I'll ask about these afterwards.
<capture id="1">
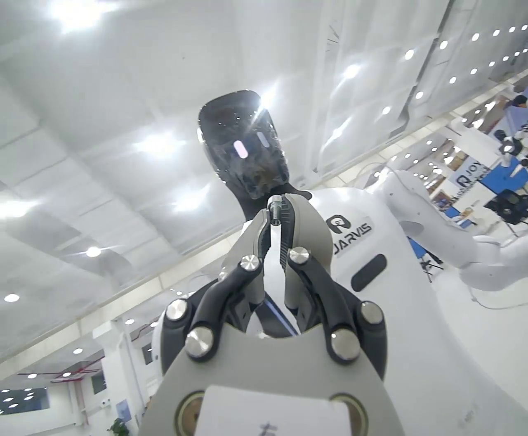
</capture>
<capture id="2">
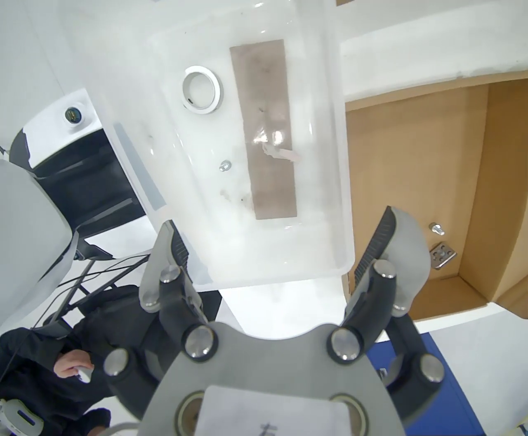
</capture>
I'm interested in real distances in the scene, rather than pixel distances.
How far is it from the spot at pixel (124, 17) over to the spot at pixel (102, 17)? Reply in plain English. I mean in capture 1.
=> The straight-line distance between the spot at pixel (124, 17) and the spot at pixel (102, 17) is 0.27 m.
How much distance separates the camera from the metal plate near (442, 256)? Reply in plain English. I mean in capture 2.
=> Measured from the camera, the metal plate near (442, 256) is 0.30 m away.
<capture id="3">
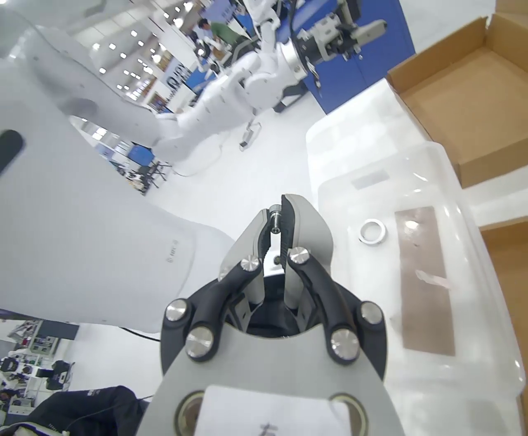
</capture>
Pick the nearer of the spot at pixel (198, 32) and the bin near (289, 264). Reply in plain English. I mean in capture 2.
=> Checking the spot at pixel (198, 32) against the bin near (289, 264), the one with less depth is the spot at pixel (198, 32).
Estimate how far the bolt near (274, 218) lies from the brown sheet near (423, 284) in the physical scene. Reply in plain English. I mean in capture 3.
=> distance from the brown sheet near (423, 284) to the bolt near (274, 218) is roughly 0.30 m
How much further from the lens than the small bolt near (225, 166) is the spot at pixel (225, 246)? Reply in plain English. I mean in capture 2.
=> Measured from the camera, the spot at pixel (225, 246) sits behind the small bolt near (225, 166) by 0.06 m.
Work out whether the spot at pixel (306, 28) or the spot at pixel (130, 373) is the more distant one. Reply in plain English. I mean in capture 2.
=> Between the spot at pixel (306, 28) and the spot at pixel (130, 373), the one lying at greater depth is the spot at pixel (306, 28).
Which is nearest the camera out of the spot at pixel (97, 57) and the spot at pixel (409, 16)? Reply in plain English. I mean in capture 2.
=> Out of the spot at pixel (97, 57) and the spot at pixel (409, 16), closest to the camera is the spot at pixel (97, 57).
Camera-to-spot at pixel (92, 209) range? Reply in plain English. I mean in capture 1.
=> The distance from the camera to the spot at pixel (92, 209) is 3.57 m.
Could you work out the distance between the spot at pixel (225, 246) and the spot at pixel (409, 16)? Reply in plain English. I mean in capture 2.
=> The direct distance between the spot at pixel (225, 246) and the spot at pixel (409, 16) works out to 0.36 m.
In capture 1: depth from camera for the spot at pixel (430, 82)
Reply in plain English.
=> In camera coordinates, the spot at pixel (430, 82) has a depth of 4.74 m.
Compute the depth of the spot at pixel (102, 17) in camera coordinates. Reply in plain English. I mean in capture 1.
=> From the lens, the spot at pixel (102, 17) is about 2.16 m away.
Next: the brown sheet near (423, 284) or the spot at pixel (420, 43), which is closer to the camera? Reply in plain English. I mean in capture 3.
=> Of the brown sheet near (423, 284) and the spot at pixel (420, 43), the lower depth value goes to the brown sheet near (423, 284).
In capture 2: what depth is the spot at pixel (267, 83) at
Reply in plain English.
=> By my estimate, the spot at pixel (267, 83) is 0.22 m from the camera.
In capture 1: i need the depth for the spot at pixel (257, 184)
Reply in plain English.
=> The camera's distance to the spot at pixel (257, 184) comes out to 0.39 m.
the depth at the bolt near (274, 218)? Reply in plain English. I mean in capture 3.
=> Seen from the camera, the bolt near (274, 218) lies at a depth of 0.13 m.
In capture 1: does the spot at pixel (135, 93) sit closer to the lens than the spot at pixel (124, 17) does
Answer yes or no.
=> No.
